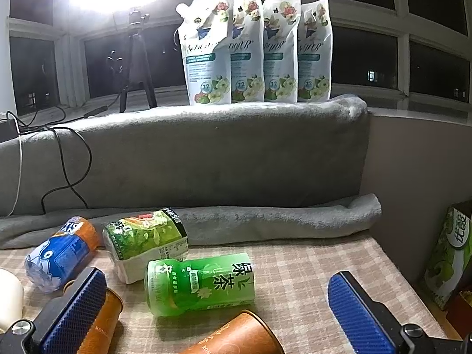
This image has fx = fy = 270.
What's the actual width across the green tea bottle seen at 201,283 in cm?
5.7
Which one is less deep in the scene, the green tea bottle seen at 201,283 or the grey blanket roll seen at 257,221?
green tea bottle
